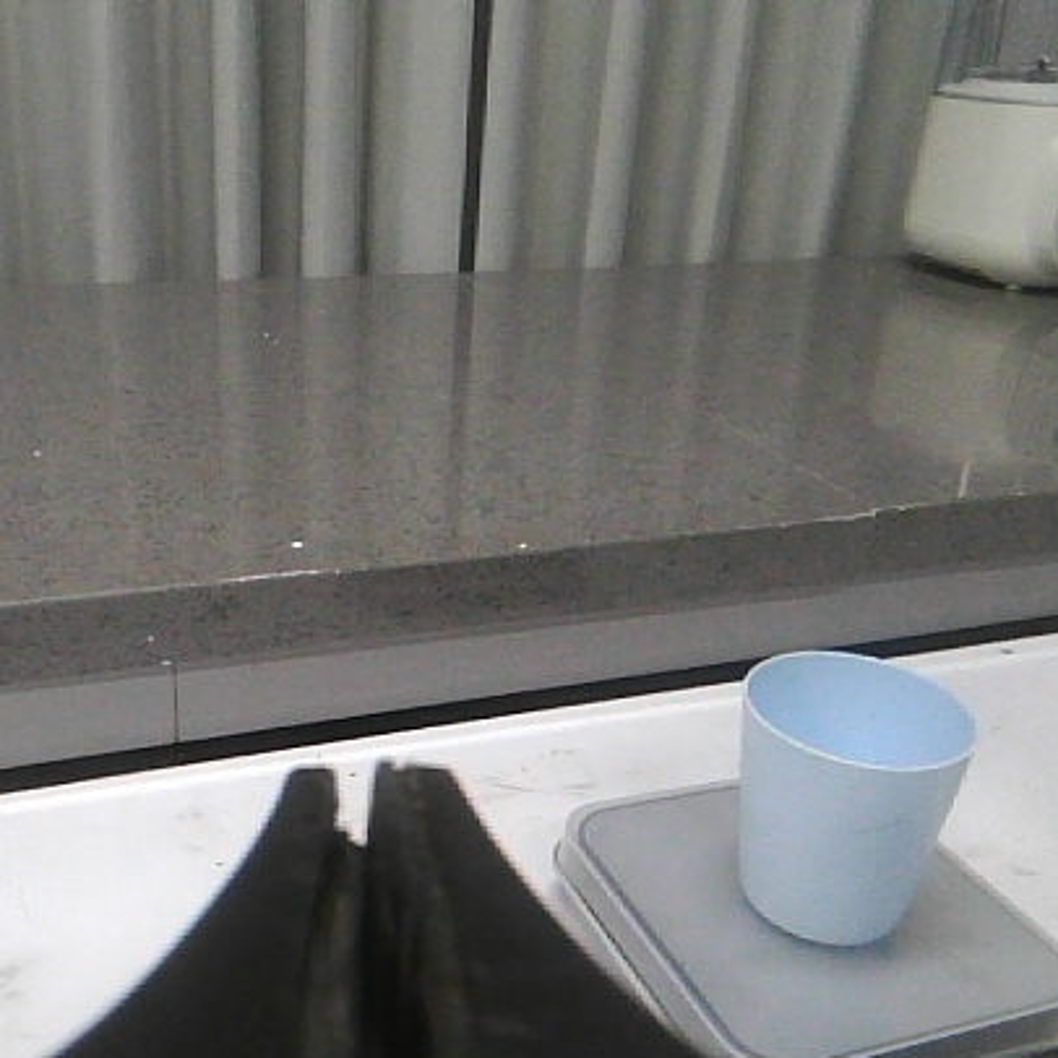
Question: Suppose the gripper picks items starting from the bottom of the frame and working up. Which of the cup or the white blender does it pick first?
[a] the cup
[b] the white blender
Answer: a

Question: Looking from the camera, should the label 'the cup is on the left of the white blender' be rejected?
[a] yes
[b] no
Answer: b

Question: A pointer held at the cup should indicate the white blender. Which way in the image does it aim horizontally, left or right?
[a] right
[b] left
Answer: a

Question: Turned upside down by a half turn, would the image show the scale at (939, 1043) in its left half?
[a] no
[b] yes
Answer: b

